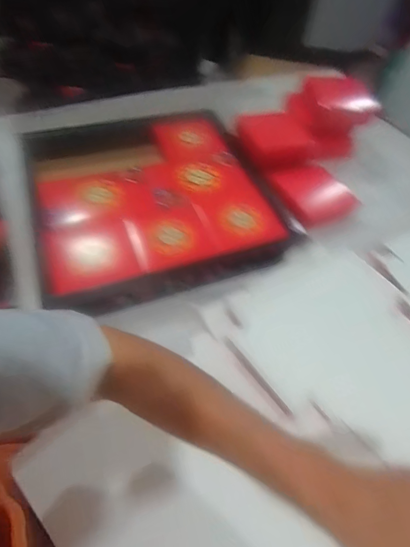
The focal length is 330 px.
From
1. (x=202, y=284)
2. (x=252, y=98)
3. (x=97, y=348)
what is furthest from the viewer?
(x=252, y=98)

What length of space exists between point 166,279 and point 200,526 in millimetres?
305

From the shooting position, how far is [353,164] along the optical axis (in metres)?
0.811

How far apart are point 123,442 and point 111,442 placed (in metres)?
0.014

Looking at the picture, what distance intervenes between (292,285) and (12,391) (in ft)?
1.358

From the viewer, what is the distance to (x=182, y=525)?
13.94 inches

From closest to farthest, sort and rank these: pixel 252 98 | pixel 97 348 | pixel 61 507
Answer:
pixel 97 348 → pixel 61 507 → pixel 252 98

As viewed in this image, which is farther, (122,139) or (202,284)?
(122,139)

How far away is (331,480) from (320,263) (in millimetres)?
382

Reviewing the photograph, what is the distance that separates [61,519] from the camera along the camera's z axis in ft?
1.129

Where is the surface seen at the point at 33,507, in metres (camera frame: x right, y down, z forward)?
(-0.181, 0.246, 0.343)

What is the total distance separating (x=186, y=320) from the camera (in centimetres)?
49.8

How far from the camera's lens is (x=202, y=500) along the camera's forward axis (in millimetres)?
365

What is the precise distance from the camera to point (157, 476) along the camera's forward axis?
375mm

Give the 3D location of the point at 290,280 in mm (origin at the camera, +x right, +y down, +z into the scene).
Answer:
(135, 11, 533)

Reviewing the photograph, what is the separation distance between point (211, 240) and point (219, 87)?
29.38 inches

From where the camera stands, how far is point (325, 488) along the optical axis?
0.201 m

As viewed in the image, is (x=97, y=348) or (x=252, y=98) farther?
(x=252, y=98)

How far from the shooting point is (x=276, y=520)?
14.04 inches

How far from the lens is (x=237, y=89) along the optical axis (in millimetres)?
1088

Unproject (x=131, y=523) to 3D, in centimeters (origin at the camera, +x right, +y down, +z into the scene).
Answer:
(-7.8, 26.7, 35.2)

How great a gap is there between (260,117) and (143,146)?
26.5 centimetres

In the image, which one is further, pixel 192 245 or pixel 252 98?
pixel 252 98
